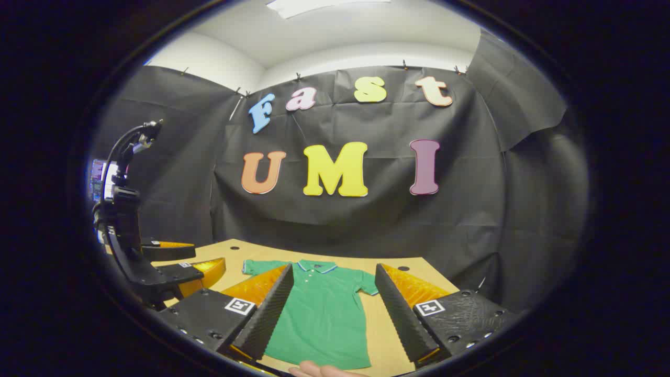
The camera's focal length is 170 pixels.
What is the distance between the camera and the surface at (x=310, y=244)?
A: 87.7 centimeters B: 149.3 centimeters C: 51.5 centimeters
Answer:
A
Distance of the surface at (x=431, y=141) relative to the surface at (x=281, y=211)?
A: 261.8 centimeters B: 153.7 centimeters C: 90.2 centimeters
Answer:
C
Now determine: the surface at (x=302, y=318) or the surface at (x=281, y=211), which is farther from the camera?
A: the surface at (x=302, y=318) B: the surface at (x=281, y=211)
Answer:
B
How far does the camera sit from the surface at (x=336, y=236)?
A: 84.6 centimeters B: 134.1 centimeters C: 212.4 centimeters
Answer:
A
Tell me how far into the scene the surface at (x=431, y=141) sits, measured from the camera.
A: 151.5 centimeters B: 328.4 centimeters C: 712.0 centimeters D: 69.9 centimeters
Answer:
D
